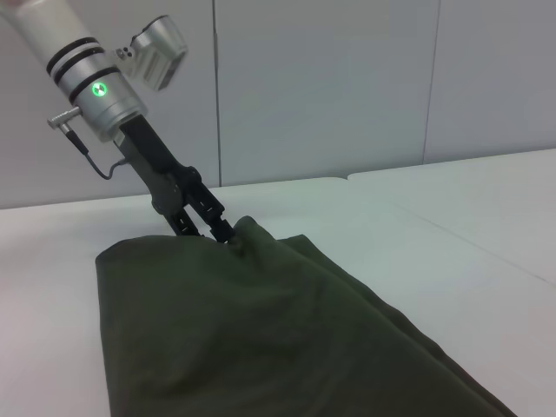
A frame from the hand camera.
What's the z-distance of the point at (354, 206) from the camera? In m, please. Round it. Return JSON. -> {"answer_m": 0.74}
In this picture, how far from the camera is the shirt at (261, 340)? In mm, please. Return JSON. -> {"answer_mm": 407}
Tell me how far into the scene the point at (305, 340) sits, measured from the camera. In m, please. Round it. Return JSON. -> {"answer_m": 0.41}
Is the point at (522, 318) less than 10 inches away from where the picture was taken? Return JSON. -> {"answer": false}
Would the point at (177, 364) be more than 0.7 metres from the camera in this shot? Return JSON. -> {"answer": false}
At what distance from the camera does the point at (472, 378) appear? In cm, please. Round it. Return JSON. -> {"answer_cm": 38}
